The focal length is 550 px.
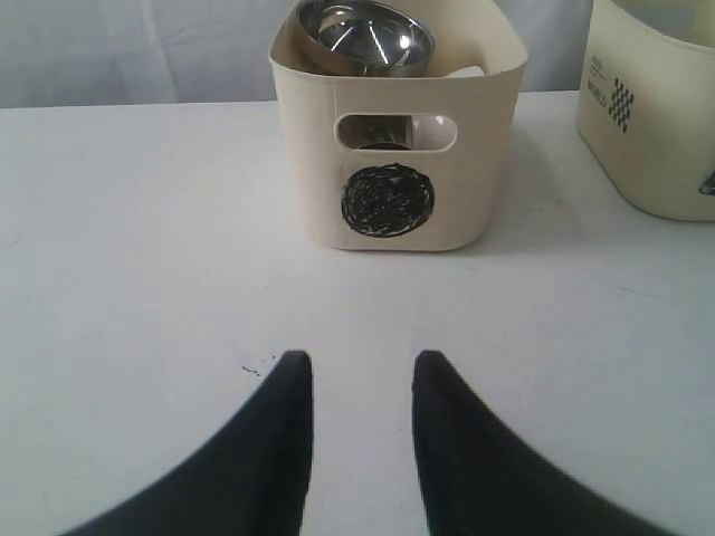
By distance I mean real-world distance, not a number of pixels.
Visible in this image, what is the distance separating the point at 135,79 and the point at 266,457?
28.93 inches

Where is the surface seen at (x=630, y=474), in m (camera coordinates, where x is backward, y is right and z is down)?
(-0.272, 0.135, 0.113)

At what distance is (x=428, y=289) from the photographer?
39.1cm

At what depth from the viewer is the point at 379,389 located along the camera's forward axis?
317 millimetres

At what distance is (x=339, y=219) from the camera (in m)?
0.394

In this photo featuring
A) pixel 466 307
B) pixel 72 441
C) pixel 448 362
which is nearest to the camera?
pixel 72 441

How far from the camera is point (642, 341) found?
34.8 cm

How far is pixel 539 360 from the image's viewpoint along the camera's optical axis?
33.5 centimetres

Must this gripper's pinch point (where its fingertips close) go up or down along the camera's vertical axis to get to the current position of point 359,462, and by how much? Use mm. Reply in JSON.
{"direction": "down", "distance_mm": 79}

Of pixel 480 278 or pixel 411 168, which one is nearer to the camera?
pixel 411 168

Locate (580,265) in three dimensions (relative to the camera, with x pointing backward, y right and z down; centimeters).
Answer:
(-41.3, 16.8, 1.6)

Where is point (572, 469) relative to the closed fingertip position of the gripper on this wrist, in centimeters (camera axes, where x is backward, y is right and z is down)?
(-15.5, 10.6, 8.0)

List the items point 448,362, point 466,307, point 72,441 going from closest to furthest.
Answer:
point 72,441 → point 448,362 → point 466,307

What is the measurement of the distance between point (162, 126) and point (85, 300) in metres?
0.309

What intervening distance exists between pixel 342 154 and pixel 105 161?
32.5 centimetres

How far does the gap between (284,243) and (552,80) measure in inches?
18.30

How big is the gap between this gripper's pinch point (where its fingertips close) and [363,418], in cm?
19.2

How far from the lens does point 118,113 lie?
0.670 metres

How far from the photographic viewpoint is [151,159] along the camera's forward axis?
0.568 metres

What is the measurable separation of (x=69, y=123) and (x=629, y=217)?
603mm

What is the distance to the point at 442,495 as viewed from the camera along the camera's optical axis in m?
0.087

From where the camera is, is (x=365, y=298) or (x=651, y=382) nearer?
(x=651, y=382)

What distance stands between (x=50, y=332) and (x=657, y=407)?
0.368m

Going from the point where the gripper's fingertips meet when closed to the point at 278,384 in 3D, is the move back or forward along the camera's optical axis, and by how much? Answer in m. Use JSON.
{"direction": "back", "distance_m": 0.021}

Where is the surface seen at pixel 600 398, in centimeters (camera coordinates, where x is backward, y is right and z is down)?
(-31.1, 13.7, 8.7)

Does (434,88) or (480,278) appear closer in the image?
(434,88)

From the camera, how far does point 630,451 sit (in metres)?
0.283
